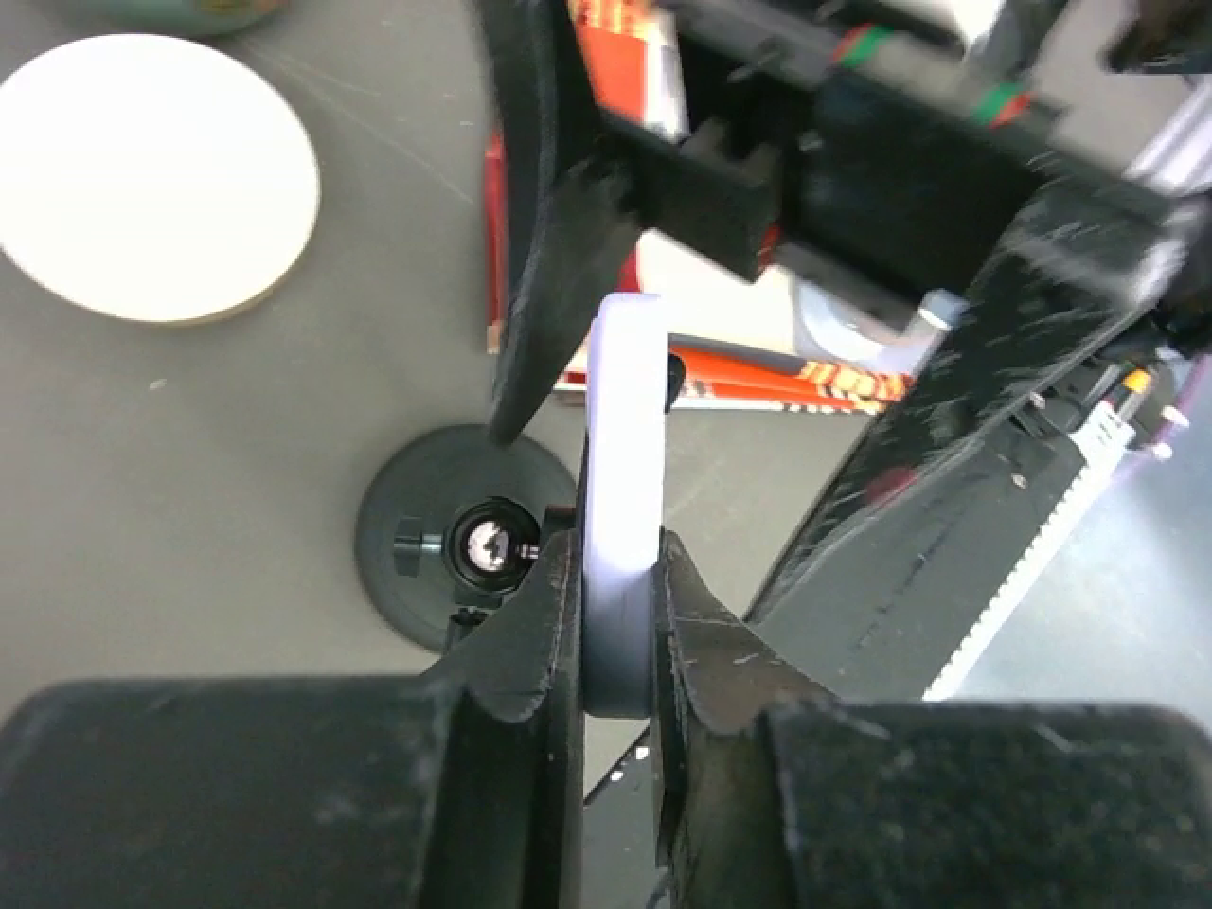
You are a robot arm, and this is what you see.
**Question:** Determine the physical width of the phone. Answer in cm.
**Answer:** 1.3 centimetres

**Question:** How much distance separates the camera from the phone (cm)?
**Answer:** 12.2 centimetres

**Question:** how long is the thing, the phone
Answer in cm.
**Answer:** 7.1 centimetres

